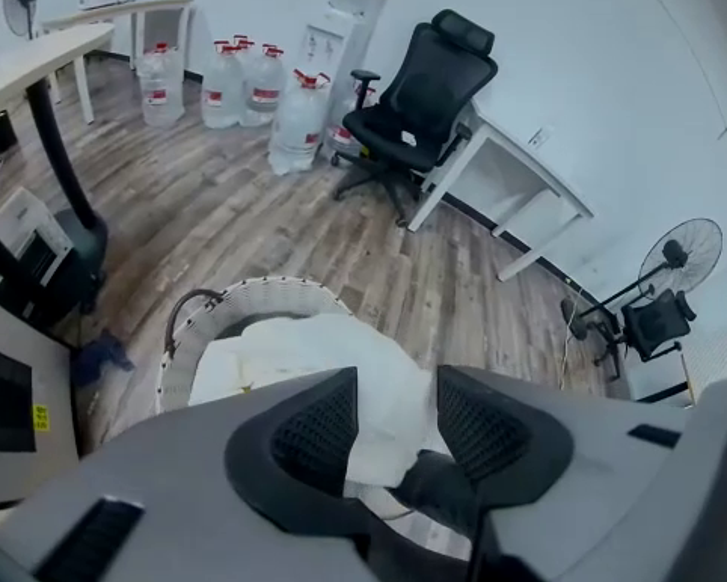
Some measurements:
Give the 3D distance separating the wicker basket located at column 261, row 290 and the surface at column 255, row 184. (in m) Round it.
Answer: 0.97 m.
camera to the surface at column 239, row 180 distance pls
(in m) Round it.
Answer: 1.18 m.
